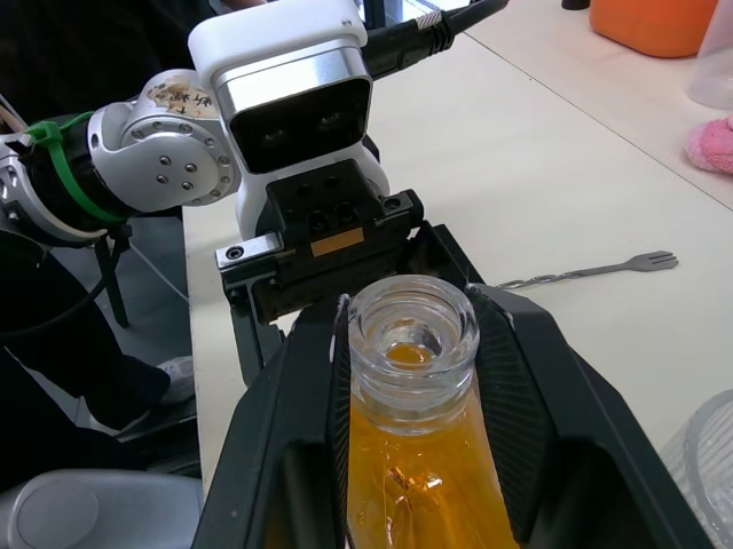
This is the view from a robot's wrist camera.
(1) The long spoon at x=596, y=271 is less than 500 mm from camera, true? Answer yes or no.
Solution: Yes
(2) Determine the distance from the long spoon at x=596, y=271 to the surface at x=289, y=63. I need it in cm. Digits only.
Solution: 26.5
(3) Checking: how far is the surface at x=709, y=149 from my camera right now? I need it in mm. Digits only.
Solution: 350
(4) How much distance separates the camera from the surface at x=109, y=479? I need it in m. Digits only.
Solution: 0.387
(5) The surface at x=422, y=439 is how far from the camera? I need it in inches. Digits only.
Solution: 4.0
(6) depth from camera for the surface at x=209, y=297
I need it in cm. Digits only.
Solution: 32.5
